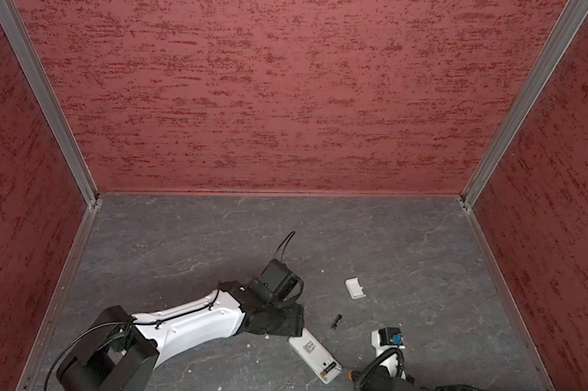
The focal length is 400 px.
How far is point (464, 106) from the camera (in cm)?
103.5
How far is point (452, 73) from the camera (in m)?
0.967
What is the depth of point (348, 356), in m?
0.916
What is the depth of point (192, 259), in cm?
108.3
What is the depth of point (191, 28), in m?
0.873
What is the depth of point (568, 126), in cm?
88.4
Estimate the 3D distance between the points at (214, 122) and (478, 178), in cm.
80.5
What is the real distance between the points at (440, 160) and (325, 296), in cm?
54.8
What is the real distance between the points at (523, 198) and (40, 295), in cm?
126.7
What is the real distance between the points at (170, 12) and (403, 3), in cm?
49.4
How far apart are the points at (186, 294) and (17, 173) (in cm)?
48.2
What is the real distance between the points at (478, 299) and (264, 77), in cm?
77.6
